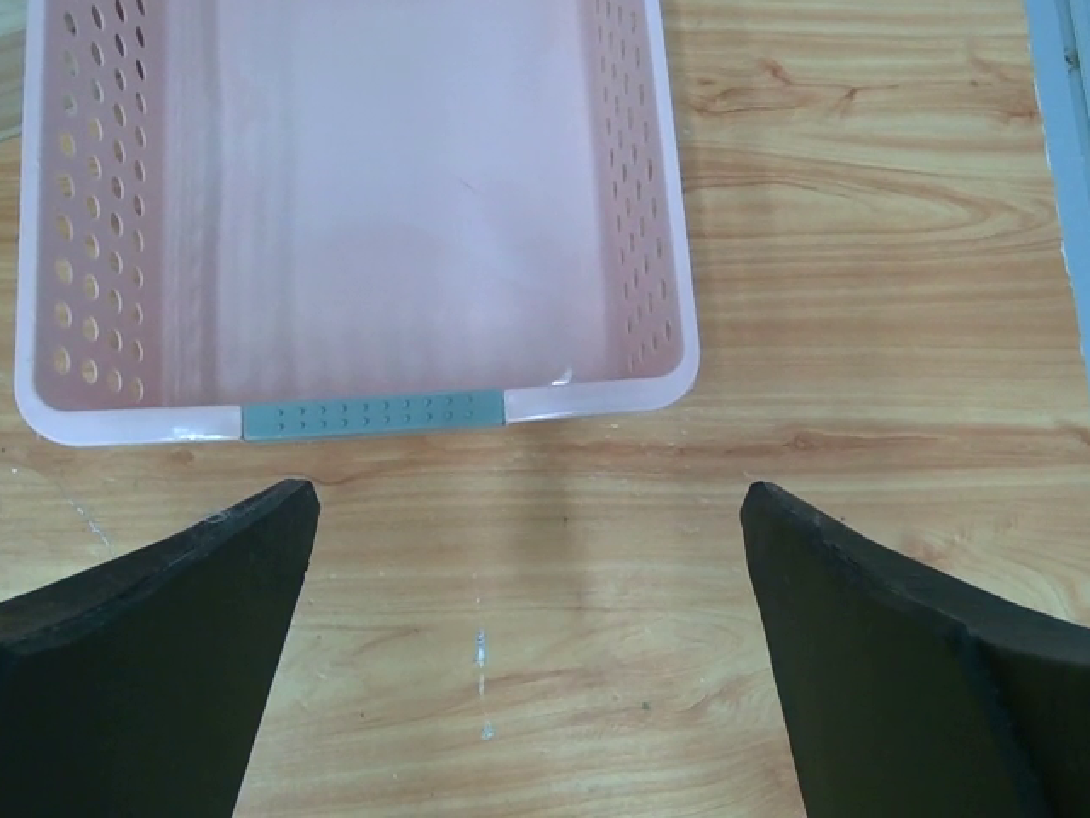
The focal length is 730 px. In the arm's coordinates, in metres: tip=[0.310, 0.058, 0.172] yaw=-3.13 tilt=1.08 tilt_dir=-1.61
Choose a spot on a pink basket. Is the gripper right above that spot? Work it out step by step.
Pink basket: pixel (355, 246)
Where the gripper would land: (506, 532)
Gap right in the picture ≈ -0.067 m
Gap up in the picture ≈ 0.121 m
Picture right, in the arm's axes = (cos(yaw), sin(yaw)) = (cos(-3.13), sin(-3.13)) = (-1.000, -0.012)
Picture up, in the arm's axes = (-sin(yaw), cos(yaw)) = (0.012, -1.000)
Move = gap right × picture right + gap up × picture up = -0.067 × (-1.000, -0.012) + 0.121 × (0.012, -1.000) = (0.068, -0.120) m
New position = tip + move = (0.310, 0.058) + (0.068, -0.120) = (0.378, -0.062) m
Length of the move = √(0.068² + (-0.120)²) = 0.138 m
Lined up (within 0.02 m)? 0.138 ≥ 0.02, so no
